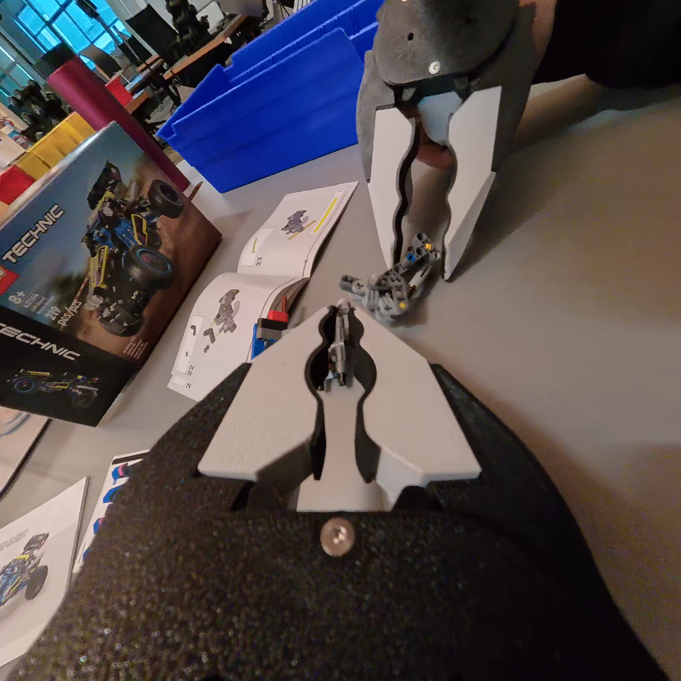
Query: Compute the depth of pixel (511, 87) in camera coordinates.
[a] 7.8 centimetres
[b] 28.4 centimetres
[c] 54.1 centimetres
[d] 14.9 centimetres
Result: [d]
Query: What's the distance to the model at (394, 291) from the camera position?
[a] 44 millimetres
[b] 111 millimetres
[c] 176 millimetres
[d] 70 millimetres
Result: [c]
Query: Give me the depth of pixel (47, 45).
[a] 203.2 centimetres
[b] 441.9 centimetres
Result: [b]
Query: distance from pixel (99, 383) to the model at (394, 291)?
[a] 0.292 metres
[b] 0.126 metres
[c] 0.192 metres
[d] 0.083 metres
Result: [a]
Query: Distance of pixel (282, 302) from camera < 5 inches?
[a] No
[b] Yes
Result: [a]
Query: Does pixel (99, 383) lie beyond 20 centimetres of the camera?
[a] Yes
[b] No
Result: [a]
